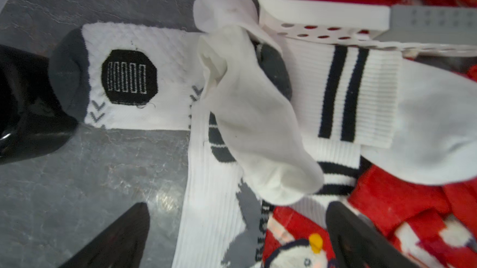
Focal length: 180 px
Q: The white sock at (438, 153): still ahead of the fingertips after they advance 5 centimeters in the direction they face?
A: No.
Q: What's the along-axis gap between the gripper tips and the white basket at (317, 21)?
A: 3.5 centimeters.
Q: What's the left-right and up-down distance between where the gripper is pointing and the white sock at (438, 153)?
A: 14.0 centimeters to the right and 0.7 centimeters up.
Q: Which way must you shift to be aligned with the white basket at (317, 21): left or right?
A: Right.
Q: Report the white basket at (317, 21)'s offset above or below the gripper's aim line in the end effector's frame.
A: 8.3 centimeters up.
